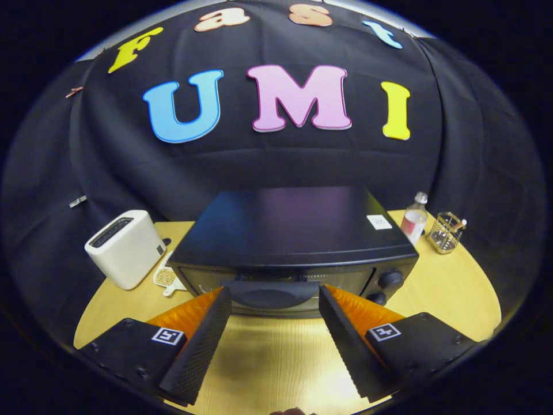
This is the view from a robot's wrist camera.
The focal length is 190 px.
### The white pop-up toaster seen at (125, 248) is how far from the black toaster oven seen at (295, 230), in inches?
16 inches

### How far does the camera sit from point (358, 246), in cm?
21 centimetres

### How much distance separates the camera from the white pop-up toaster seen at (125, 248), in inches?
13 inches

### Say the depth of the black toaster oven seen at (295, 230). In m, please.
0.25 metres

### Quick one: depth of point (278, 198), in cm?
33 centimetres

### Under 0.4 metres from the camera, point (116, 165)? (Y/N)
N

